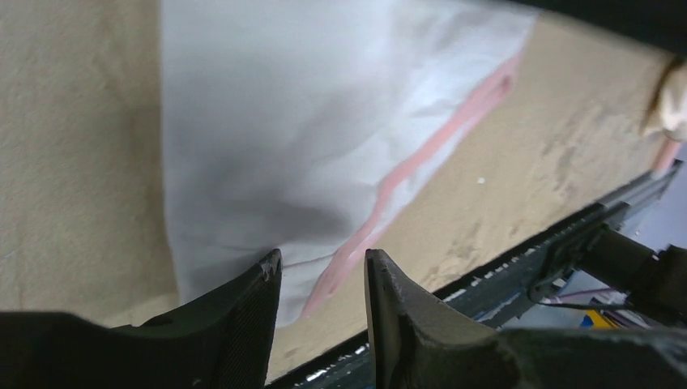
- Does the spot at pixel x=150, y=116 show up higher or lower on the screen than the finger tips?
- In the photo, the spot at pixel x=150, y=116 appears higher than the finger tips.
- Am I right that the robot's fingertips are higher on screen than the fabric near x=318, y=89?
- No.
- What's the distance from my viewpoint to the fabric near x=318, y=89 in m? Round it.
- The fabric near x=318, y=89 sits about 0.13 meters away.
